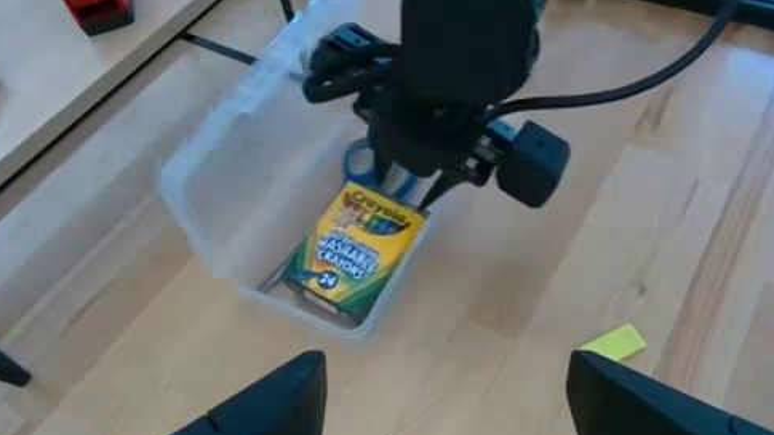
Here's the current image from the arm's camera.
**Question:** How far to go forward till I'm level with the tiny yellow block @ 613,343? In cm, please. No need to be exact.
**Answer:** 25 cm

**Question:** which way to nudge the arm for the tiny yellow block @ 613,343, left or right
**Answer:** Right

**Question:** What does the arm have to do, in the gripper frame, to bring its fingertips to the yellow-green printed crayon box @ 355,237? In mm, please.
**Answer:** 43 mm left, then 44 mm down, then 302 mm forward

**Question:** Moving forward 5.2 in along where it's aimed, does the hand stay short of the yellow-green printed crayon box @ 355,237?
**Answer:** Yes

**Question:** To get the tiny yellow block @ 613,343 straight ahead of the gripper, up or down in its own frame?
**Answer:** Down

